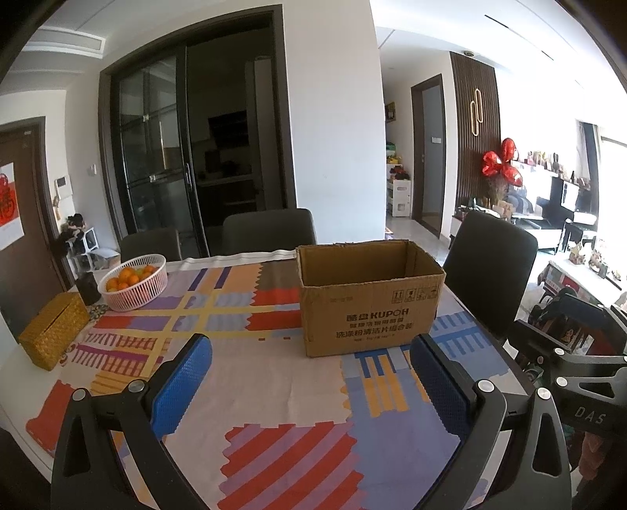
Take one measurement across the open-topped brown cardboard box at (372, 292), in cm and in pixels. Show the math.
True size ~ 20.5 cm
Opposite edges: (368, 241), (378, 349)
Size in pixels = sqrt((378 - 368)**2 + (349 - 241)**2) = 108 px
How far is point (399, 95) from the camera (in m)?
3.068
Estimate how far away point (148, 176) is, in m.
1.480
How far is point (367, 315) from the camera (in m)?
0.361
